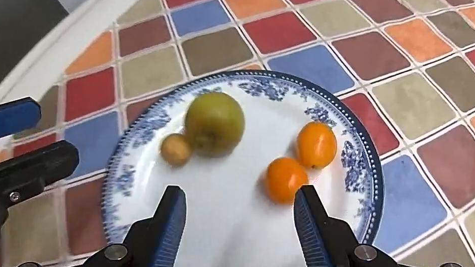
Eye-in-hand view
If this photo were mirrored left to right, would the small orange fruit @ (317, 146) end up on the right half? no
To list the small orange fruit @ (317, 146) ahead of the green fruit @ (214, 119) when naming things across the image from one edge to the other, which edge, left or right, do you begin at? right
